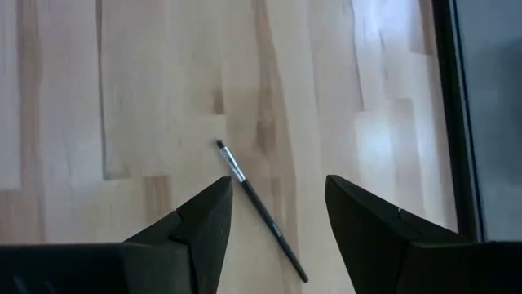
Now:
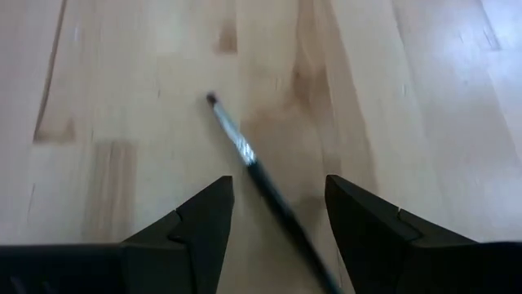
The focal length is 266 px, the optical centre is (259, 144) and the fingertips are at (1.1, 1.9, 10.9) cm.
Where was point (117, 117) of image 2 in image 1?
[157, 160]
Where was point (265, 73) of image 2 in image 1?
[241, 127]
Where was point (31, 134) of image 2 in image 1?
[101, 175]
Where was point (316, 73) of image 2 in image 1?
[269, 126]
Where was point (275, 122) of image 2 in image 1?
[247, 158]
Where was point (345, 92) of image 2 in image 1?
[283, 138]
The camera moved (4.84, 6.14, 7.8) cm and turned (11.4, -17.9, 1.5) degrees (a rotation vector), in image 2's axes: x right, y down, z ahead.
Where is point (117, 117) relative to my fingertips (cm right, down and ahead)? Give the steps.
Same point in image 1: (157, 160)
Lens distortion: small
With the camera's turn undone = (157, 160) rotated by (-11.4, 17.9, -1.5) degrees = (244, 214)
Disparity in x = 244 - 117 = 127 px
Pixels from centre = 244 - 259 = -15 px
Depth = (focal length * move right - pixels from centre * move ahead) / disparity = (266 * 4.84 - (-15) * 7.8) / 127 = (1287.44 - (-117)) / 127 = 1404.44 / 127 = 11.1 cm
Right of the camera = (x - centre x) * depth / focal length = (117 - 259) * 11.1 / 266 = -5.9 cm
Down from the camera = (y - centre y) * depth / focal length = (117 - 144) * 11.1 / 266 = -1.1 cm
From the fingertips = (right, down, depth) - fingertips = (-5.9, -1.1, 11.1) - (1.1, 1.9, 10.9) = (-7.0, -3.0, 0.2) cm
Is that point where the fingertips would close? no
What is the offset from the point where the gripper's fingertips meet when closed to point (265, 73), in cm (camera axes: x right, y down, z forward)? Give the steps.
Same point in image 1: (241, 127)
Lens distortion: small
With the camera's turn undone = (241, 127) rotated by (-11.4, 17.9, -1.5) degrees = (326, 180)
Disparity in y = 180 - 73 = 107 px
Pixels from centre = 180 - 144 = 36 px
Depth = (focal length * move down - pixels from centre * move ahead) / disparity = (266 * 6.14 - 36 * 7.8) / 107 = (1633.24 - 280.8) / 107 = 1352.44 / 107 = 12.6 cm
Right of the camera = (x - centre x) * depth / focal length = (265 - 259) * 12.6 / 266 = 0.3 cm
Down from the camera = (y - centre y) * depth / focal length = (73 - 144) * 12.6 / 266 = -3.4 cm
From the fingertips = (right, down, depth) - fingertips = (0.3, -3.4, 12.6) - (1.1, 1.9, 10.9) = (-0.8, -5.3, 1.7) cm
Is that point where the fingertips would close? no
